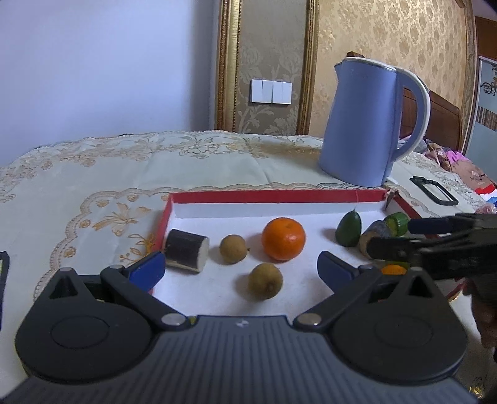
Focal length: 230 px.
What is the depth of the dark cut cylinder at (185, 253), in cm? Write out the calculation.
Physical size ≈ 3.3 cm
Edge pixels: (182, 269), (190, 232)
Apparent size = √((190 − 182)² + (269 − 232)²) = 38 px
Distance = focal length × physical size / apparent size = 230 × 3.3 / 38 = 20.0 cm
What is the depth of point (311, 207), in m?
0.290
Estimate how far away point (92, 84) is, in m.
0.656
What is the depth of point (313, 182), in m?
0.385
